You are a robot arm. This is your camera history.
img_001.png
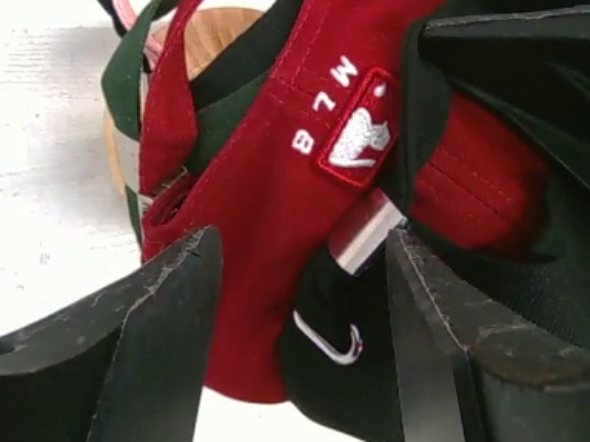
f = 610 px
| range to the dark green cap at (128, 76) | 17.2 centimeters |
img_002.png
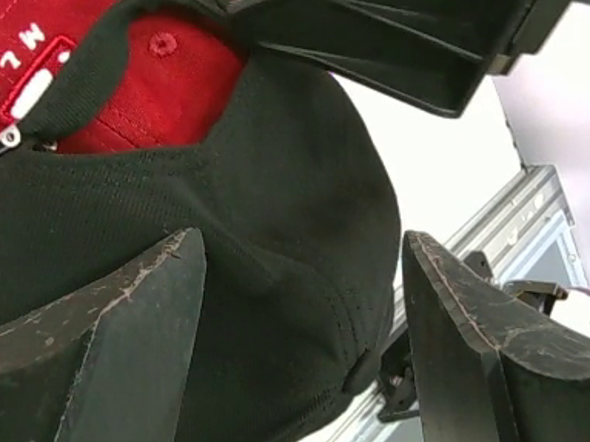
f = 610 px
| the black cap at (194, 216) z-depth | 16.3 centimeters |
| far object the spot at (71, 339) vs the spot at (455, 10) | the spot at (455, 10) |
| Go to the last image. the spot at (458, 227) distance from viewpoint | 67.2 centimeters |
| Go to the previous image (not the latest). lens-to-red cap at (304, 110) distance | 15.0 centimeters |
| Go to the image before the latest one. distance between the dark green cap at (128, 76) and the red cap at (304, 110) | 5.6 centimeters |
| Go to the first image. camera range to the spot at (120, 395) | 8.2 centimeters |
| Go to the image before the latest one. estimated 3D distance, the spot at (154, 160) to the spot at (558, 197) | 10.8 centimeters |
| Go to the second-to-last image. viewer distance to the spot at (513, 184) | 15.5 centimeters |
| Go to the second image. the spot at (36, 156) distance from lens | 15.7 centimeters |
